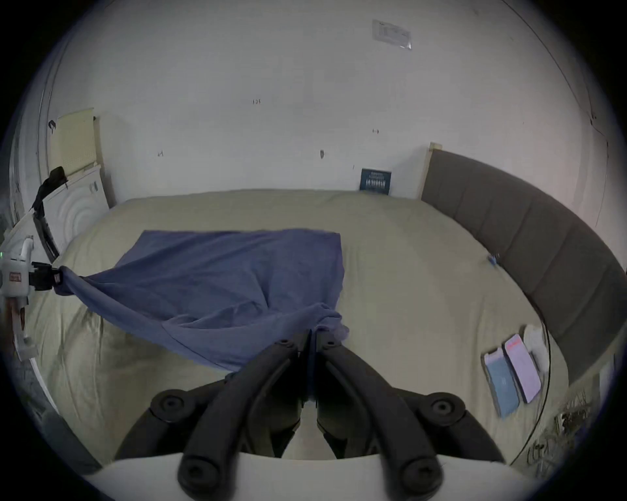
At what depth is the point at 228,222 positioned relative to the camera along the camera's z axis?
0.561 meters

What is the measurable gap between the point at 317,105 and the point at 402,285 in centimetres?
86.5

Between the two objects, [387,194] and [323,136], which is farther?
[387,194]

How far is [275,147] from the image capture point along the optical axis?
828 mm

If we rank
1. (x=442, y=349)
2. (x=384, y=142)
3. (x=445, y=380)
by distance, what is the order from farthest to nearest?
(x=384, y=142), (x=442, y=349), (x=445, y=380)

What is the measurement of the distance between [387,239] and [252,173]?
2.495 feet

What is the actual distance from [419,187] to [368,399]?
3.807 ft

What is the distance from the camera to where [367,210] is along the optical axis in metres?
0.679

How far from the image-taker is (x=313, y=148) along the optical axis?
0.839 m

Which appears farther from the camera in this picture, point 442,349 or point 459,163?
point 459,163

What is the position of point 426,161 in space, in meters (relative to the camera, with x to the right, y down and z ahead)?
(0.623, -0.494, 0.821)

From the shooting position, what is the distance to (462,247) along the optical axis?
0.461 meters

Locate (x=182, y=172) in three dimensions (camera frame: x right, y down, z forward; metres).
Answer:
(-0.763, -0.457, 0.841)

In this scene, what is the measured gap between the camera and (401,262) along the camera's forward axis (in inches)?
16.49

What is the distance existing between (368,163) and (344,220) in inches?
20.05

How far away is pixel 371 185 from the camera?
3.128ft

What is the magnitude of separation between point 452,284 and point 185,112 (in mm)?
1335

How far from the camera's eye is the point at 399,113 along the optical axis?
0.722m

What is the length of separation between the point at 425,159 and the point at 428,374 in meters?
1.060

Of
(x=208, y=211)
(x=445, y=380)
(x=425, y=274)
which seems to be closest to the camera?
(x=445, y=380)

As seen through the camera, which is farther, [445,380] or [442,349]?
[442,349]

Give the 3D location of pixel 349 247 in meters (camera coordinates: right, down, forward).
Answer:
(0.091, -0.008, 0.466)

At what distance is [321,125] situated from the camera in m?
0.772
